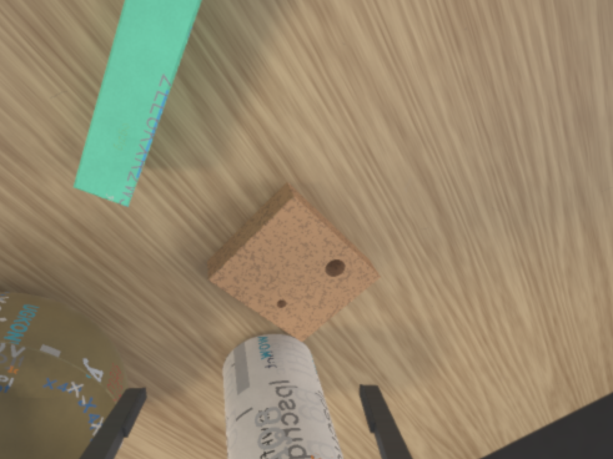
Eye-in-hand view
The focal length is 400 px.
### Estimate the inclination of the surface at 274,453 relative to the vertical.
approx. 0 deg

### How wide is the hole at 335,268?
approx. 0.012 meters

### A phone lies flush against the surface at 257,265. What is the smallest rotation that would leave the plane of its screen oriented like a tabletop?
approx. 0 deg

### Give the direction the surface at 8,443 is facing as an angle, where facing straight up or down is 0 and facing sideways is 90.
approx. 71 deg

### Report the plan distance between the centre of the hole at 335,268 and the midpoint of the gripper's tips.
approx. 0.057 meters

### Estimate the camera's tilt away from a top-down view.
approx. 30 deg

